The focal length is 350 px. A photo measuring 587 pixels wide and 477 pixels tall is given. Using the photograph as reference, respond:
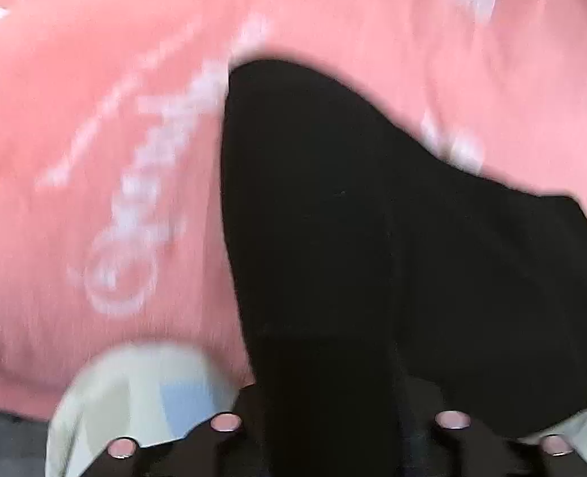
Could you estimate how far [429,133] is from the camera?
0.315 metres

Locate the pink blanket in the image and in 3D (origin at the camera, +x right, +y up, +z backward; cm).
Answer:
(55, 114), at (-16.3, 8.6, -18.7)

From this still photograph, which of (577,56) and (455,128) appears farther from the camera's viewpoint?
(577,56)

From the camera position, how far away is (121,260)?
0.570 feet

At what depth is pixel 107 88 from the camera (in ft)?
0.672

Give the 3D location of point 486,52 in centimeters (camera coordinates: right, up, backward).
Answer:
(29.9, 31.2, -45.0)

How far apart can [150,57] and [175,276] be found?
17.2 cm

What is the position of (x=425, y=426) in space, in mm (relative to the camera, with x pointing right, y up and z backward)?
(31, -45, -72)

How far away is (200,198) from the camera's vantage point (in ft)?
0.627

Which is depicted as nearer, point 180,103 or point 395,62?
point 180,103

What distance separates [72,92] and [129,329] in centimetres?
16.8

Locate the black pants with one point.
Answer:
(395, 239)

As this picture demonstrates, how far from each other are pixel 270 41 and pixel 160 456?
31.1cm

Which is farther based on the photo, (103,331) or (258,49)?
(258,49)

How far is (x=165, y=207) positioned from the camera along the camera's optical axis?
0.185m

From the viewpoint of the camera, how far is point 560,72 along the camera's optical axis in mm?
460

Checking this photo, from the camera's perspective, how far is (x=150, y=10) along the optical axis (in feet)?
0.881

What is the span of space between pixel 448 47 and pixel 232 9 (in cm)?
32.1

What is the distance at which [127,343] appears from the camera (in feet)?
0.572
